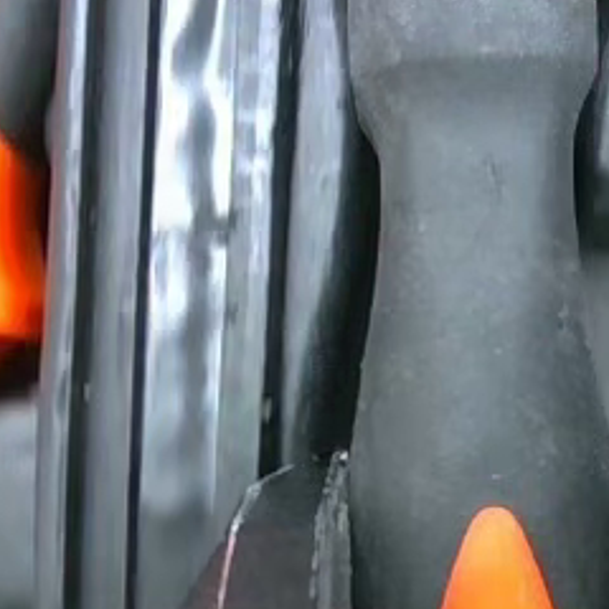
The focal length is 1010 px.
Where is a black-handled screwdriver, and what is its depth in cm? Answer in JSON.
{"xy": [491, 574], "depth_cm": 7.6}
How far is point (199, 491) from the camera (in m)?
0.093
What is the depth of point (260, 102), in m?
0.092
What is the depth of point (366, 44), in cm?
8.6
